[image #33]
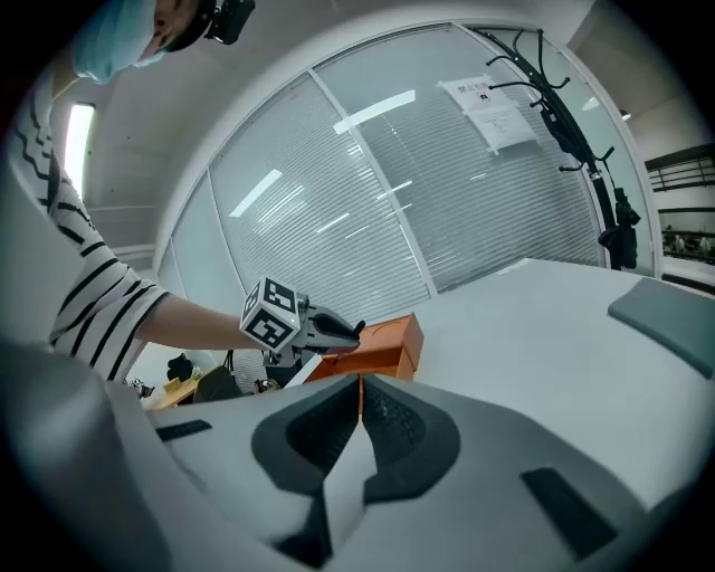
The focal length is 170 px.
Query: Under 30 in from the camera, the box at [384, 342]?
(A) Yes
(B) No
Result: A
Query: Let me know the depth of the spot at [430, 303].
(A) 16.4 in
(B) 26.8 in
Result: B
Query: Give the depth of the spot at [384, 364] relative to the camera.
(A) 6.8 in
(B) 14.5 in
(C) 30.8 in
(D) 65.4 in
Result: B
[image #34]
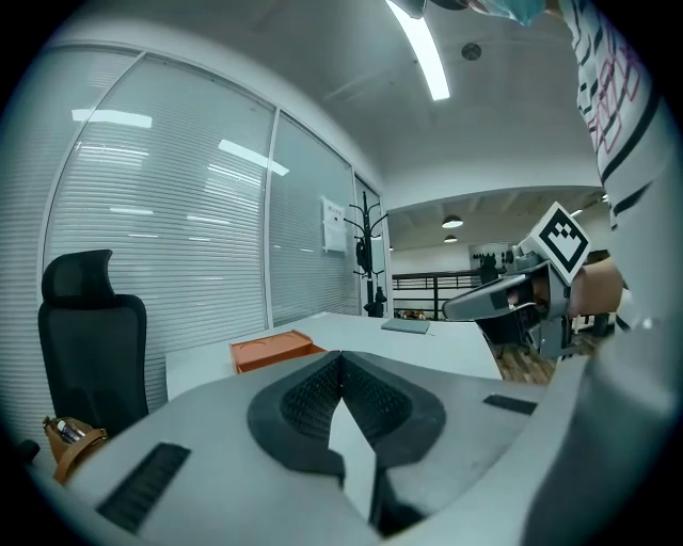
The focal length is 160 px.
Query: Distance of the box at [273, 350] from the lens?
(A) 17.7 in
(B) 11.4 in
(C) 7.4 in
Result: A
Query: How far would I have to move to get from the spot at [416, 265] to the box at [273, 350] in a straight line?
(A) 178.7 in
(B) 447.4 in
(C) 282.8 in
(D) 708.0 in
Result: A
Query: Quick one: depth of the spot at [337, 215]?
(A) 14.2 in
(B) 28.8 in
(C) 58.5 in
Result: C
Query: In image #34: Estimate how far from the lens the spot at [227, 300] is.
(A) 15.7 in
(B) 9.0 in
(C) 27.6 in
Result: C
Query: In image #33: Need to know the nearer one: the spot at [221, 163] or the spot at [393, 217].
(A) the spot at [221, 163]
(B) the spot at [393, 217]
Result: B
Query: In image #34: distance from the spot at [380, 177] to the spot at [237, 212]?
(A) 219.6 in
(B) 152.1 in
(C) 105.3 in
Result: C
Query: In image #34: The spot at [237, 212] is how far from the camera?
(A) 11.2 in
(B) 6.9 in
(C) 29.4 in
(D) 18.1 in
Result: C
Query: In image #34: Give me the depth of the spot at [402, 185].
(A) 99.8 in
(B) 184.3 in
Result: A
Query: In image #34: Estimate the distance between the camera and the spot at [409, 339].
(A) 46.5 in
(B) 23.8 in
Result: B
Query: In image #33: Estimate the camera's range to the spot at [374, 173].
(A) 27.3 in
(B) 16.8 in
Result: A
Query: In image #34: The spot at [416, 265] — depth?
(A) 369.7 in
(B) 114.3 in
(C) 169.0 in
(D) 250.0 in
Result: C
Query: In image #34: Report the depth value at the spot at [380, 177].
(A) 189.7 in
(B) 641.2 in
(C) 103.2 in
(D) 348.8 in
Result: C
